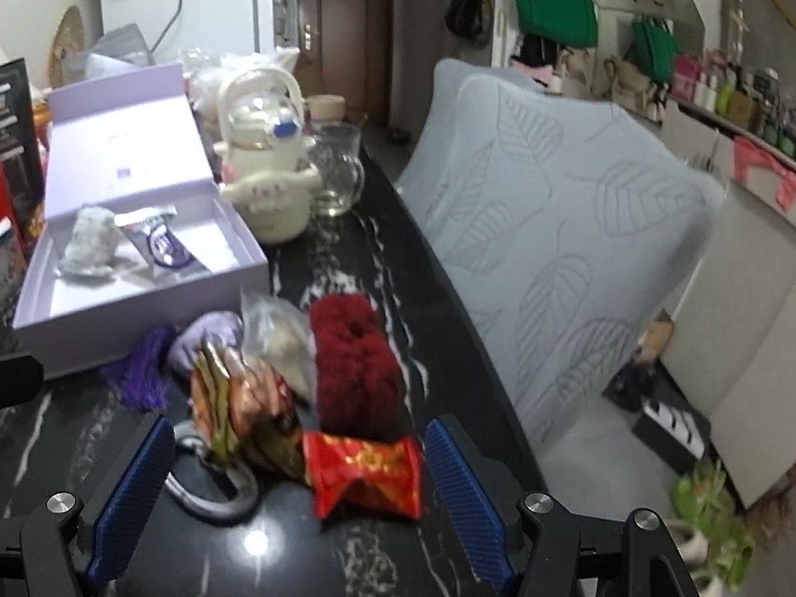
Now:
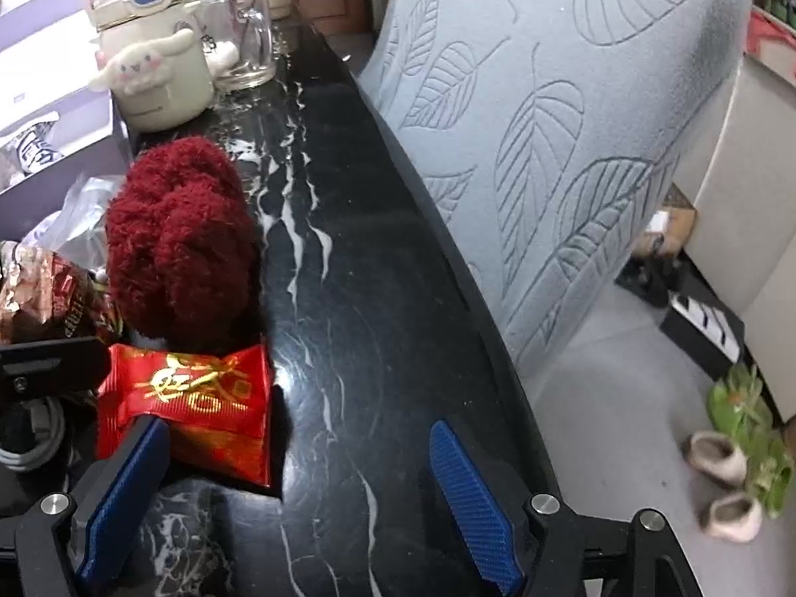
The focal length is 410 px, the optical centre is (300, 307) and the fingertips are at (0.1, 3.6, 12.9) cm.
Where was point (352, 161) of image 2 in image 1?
[425, 303]
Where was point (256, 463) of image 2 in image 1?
[411, 507]
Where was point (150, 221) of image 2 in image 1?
[358, 360]
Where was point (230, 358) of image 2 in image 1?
[395, 445]
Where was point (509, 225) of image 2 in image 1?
[524, 357]
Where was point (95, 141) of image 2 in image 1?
[253, 265]
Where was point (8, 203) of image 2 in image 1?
[167, 297]
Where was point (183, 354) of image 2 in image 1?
[368, 441]
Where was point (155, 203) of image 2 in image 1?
[351, 345]
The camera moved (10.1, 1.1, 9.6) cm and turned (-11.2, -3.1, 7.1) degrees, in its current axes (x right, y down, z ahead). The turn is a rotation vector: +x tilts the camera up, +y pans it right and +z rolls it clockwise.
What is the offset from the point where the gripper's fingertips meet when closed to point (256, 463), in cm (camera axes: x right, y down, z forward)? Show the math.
Same point in image 1: (411, 507)
Lens distortion: too large to triangulate
Depth by eye ≈ 12.5 cm
Right of the camera ≈ -1.4 cm
Down from the camera ≈ 5.1 cm
From the fingertips = (right, down, depth) - fingertips = (-1.4, 5.1, 12.5) - (0.1, 3.6, 12.9) = (-1.5, 1.5, -0.4) cm
Between the fingers? maybe
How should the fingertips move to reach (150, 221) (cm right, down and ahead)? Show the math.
Same point in image 1: (358, 360)
Lens distortion: small
With the camera's turn undone = (358, 360) rotated by (11.2, 3.1, -7.1) degrees = (382, 271)
Disparity in x = 382 - 150 = 232 px
Pixels from centre = 382 - 300 = 82 px
Depth = (focal length · move right - pixels from centre · move ahead) / disparity = (410 · 10.1 - 82 · 9.6) / 232 = (4141 - 787.2) / 232 = 3353.8 / 232 = 14.5 cm
Right of the camera ≈ -5.6 cm
Down from the camera ≈ -3.2 cm
From the fingertips = (right, down, depth) - fingertips = (-5.6, -3.2, 14.5) - (0.1, 3.6, 12.9) = (-5.7, -6.8, 1.6) cm
Between the fingers? no
